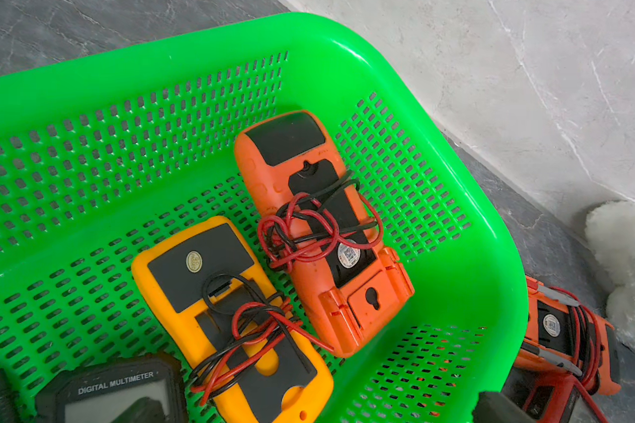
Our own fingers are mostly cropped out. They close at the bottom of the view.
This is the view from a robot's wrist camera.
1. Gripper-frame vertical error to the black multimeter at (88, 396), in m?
For the arm to point straight at the black multimeter at (88, 396), its up/down shift in the gripper's frame is 0.051 meters down.
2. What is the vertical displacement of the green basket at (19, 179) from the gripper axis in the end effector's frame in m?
Looking through the wrist camera, the vertical separation between the gripper's forward line and the green basket is 0.033 meters up.
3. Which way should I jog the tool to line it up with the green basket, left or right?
In this image, the green basket sits on the gripper's left.
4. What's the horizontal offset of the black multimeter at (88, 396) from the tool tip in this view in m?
The side offset from the fingertips to the black multimeter at (88, 396) works out to 0.111 meters left.
